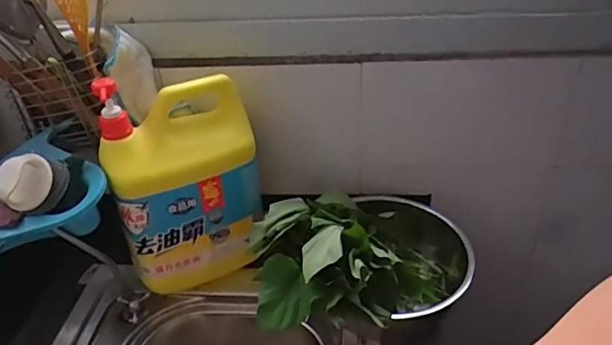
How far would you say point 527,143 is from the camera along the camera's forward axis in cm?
76.1

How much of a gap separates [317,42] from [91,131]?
0.34 metres

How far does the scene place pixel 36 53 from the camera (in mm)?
682

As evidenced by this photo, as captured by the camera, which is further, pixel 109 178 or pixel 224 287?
pixel 224 287

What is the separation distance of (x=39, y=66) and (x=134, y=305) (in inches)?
13.70

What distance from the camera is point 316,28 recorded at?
2.346ft

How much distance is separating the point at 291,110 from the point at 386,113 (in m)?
0.16

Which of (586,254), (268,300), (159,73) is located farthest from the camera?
(586,254)

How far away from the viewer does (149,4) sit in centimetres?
76.0

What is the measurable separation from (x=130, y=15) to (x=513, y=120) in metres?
0.58

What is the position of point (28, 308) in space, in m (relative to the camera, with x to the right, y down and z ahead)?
(-0.422, 0.207, 0.776)

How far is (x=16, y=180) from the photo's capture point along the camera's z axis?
0.57 meters

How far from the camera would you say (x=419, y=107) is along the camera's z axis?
80.1 cm

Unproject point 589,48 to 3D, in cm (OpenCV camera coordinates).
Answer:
(39.6, -17.2, 71.1)

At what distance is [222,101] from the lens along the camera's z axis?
0.71 m

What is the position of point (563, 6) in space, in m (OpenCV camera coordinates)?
(0.358, -0.232, 0.711)

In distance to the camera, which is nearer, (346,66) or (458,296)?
(458,296)

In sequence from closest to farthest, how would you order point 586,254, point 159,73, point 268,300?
point 268,300
point 159,73
point 586,254

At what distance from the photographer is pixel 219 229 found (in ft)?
2.39

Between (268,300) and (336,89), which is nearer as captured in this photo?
(268,300)

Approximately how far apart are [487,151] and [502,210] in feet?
0.36

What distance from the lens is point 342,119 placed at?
2.804 feet

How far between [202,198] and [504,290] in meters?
0.56
